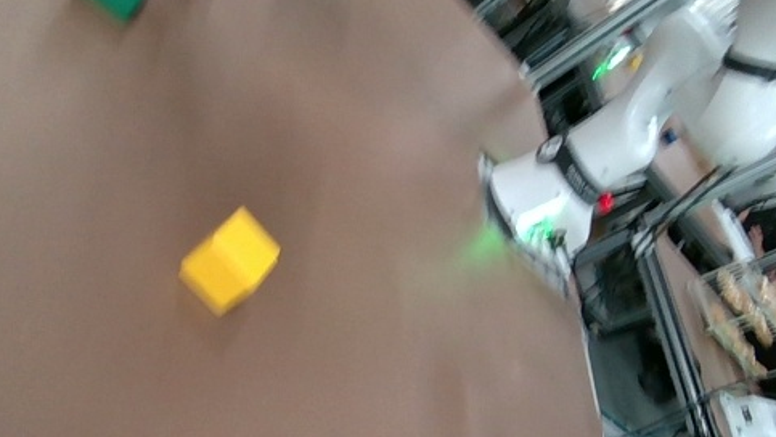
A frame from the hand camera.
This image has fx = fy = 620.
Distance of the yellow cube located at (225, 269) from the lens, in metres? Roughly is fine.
Depth: 0.48 metres.
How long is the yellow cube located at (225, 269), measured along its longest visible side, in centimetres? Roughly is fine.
Probably 8 centimetres.
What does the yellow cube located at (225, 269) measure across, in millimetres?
Looks like 53 millimetres.
